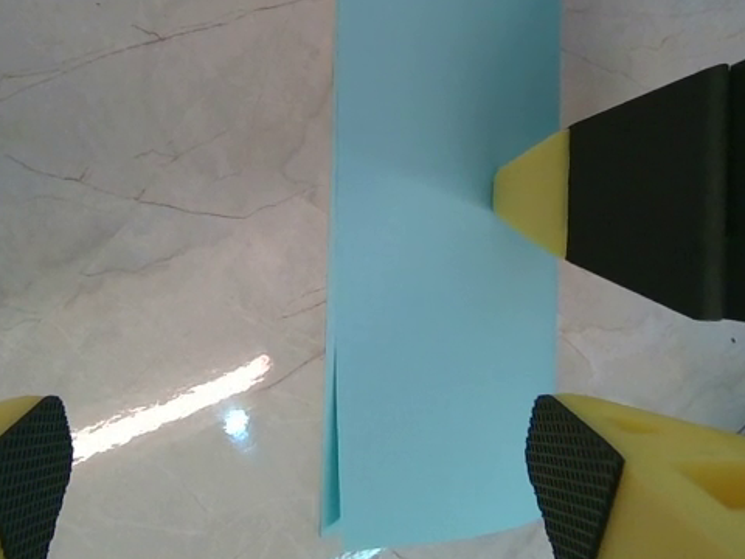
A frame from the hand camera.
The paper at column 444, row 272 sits 132 millimetres from the gripper's fingertips.
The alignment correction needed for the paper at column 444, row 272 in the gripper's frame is 53 millimetres to the right and 45 millimetres down.
